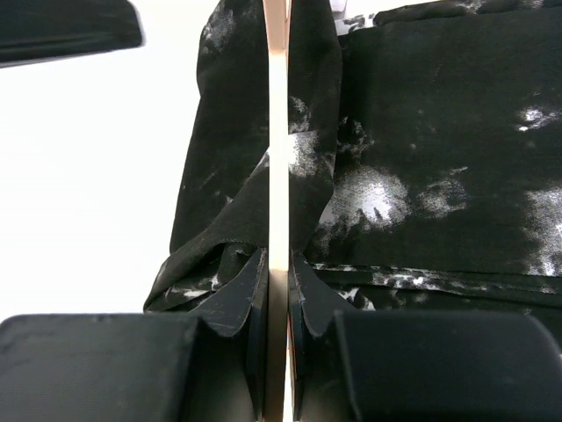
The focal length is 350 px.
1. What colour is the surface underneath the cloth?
White
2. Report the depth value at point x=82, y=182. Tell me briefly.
33.0 centimeters or so.
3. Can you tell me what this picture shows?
A black gripper is holding a thin, pale peach-coloured strip upright in front of dark, blotchy fabric lying on a white surface.
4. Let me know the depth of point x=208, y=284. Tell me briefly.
19.4 centimeters from the camera.
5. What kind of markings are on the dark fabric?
Pale, blotchy patches
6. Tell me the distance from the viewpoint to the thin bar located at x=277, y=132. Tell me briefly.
I'd estimate 12.8 centimeters.
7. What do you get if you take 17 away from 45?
28
